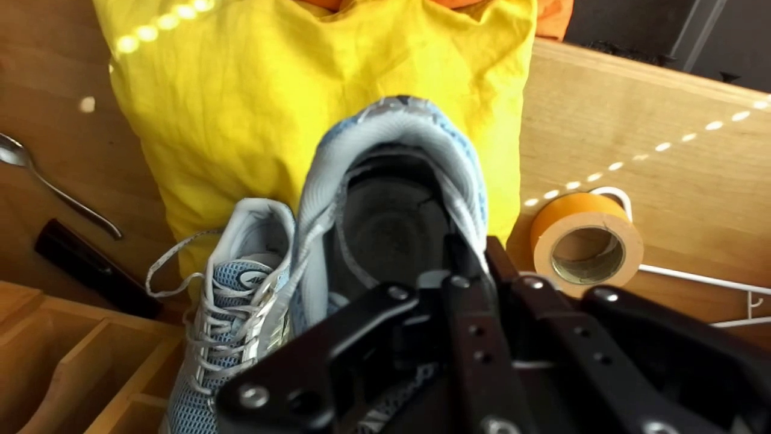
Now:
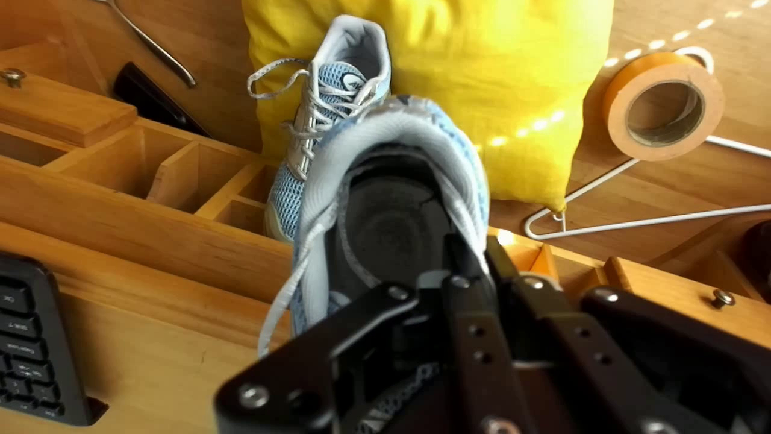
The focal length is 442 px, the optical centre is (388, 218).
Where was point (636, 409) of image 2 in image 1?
on the gripper
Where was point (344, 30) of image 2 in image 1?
[250, 211]
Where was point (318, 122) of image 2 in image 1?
[213, 326]
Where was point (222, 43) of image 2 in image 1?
[146, 198]
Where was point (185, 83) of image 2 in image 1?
[111, 235]
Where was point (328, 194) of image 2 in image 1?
moved
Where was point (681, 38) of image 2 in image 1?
[595, 179]
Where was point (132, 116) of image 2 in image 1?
[37, 299]
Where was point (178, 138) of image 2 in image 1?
[87, 319]
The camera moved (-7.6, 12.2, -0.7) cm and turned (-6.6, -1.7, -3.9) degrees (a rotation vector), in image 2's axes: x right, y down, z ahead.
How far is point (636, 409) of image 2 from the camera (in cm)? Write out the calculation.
Same point in image 1: it moves with the camera, so can't triangulate
Depth by eye ≈ 7.3 cm
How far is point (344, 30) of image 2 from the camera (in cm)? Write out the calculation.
Same point in image 1: (250, 211)
Lens distortion: small
Without the rotation = (250, 211) rotated by (6.6, 1.7, 3.9) degrees = (266, 151)
Parallax in y = 151 − 30 = 121 px
Pixels from centre = 151 − 218 = -67 px
Depth = (focal length × move down − pixels from centre × move ahead) ÷ parallax = (442 × 12.2 − (-67) × (-0.7)) ÷ 121 = (5392.4 − 46.9) ÷ 121 = 5345.5 ÷ 121 = 44.2 cm
